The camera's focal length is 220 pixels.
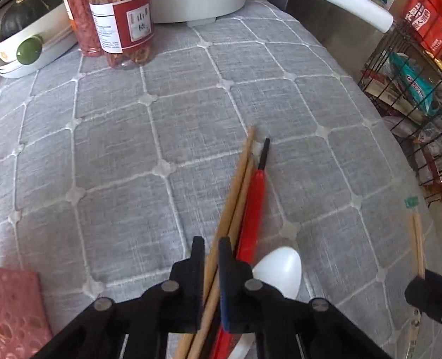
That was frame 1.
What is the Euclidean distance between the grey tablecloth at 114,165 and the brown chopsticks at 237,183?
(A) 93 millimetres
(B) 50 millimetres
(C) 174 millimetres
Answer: (A)
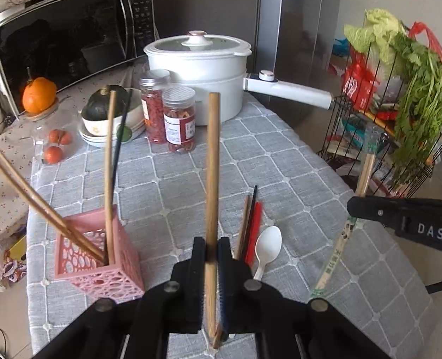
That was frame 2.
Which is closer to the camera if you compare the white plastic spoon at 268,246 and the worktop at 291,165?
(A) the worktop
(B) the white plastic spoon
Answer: (B)
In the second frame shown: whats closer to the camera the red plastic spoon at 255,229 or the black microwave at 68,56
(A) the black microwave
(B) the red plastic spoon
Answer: (B)
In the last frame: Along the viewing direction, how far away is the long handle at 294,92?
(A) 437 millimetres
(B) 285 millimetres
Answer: (A)
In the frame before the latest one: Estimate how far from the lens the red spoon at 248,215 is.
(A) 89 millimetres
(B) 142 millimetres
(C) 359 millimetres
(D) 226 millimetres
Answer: (B)
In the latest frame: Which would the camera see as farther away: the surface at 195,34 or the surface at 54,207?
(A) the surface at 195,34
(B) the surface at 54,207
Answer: (A)
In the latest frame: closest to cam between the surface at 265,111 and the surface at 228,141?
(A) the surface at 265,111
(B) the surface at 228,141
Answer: (B)
